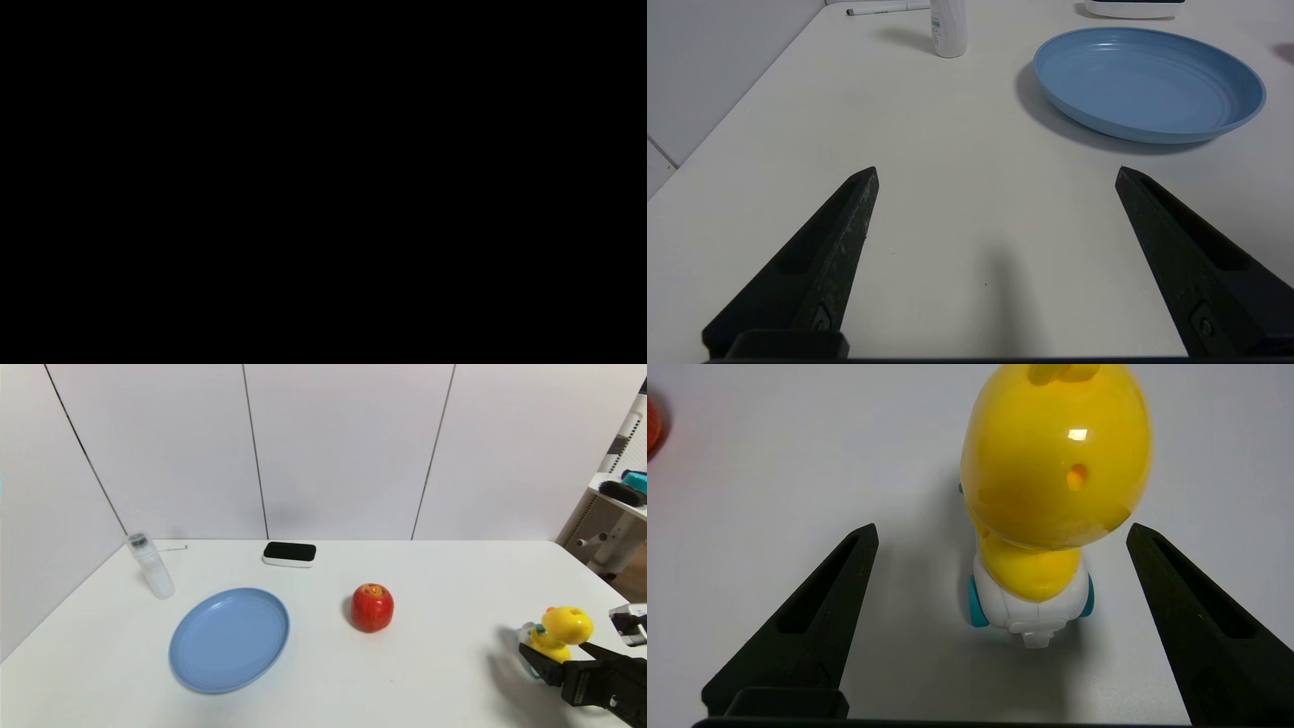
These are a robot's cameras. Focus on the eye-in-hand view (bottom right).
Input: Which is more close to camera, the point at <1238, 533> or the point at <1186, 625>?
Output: point at <1186, 625>
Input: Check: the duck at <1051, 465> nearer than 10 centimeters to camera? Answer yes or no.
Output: yes
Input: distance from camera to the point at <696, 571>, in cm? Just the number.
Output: 18.3
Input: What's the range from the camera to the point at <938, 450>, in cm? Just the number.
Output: 21.2
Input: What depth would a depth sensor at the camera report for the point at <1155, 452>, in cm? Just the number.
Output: 20.6
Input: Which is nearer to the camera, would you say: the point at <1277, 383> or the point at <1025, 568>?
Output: point at <1025, 568>
